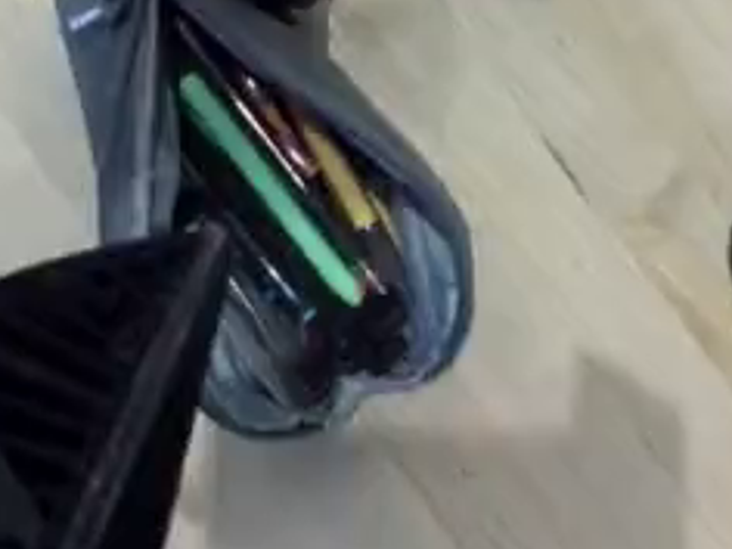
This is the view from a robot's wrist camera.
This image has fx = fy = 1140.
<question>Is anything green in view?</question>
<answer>Yes, a long green item.</answer>
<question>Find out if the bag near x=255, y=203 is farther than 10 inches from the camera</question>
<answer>yes</answer>
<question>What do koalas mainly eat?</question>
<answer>Eucalyptus leaves</answer>
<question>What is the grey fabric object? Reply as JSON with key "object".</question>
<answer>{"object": "pouch"}</answer>
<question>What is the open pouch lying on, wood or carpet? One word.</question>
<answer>Wood</answer>
